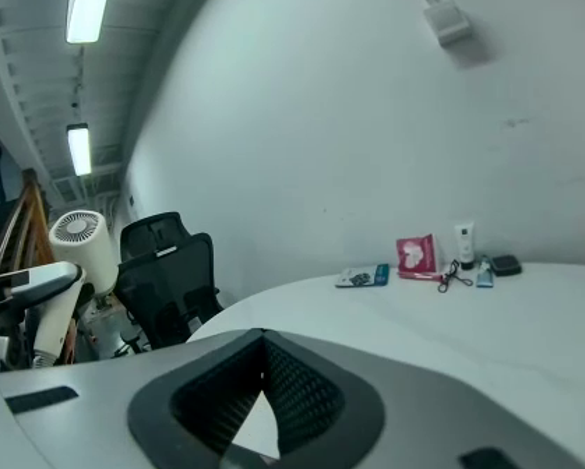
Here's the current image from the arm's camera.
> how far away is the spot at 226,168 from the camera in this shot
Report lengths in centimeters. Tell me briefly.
About 96.9 cm.
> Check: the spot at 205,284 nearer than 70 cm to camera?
no
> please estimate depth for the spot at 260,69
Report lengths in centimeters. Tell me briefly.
The depth is 66.7 cm.
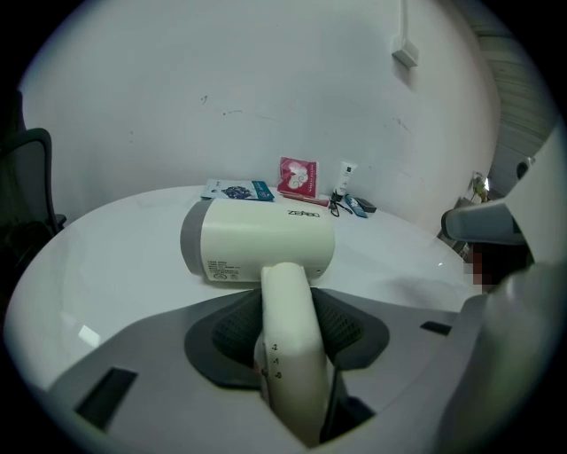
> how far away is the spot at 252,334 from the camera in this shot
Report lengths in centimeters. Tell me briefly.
About 7.3 cm.
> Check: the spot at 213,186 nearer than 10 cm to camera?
no
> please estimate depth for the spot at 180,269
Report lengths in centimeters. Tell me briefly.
The depth is 11.6 cm.
